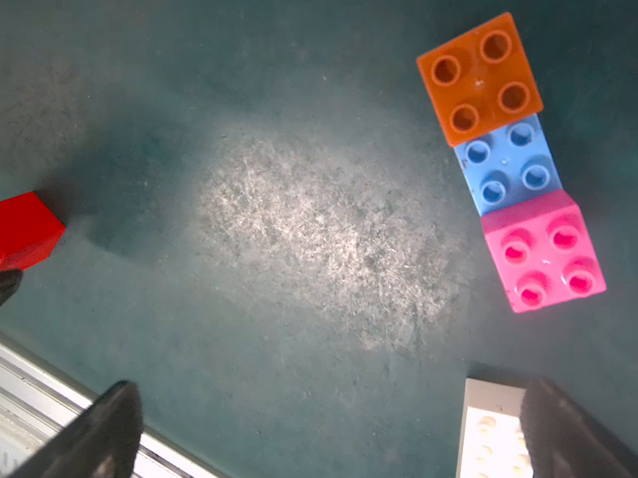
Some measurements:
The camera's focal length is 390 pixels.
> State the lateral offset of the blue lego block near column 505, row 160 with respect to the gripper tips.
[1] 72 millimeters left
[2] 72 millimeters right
2
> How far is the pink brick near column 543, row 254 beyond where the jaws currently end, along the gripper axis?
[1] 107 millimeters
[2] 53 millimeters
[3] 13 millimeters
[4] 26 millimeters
2
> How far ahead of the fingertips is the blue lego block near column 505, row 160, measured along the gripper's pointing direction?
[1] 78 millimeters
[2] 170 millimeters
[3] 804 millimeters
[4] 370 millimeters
1
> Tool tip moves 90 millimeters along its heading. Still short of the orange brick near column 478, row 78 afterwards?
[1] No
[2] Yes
1
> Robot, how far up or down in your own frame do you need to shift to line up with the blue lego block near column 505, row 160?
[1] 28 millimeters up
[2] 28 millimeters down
1
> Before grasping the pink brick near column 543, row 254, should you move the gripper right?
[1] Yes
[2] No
1
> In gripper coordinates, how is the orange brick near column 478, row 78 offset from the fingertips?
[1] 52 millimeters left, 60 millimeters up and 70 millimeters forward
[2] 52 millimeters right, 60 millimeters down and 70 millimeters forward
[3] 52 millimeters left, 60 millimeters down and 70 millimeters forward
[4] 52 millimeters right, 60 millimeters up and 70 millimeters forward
4
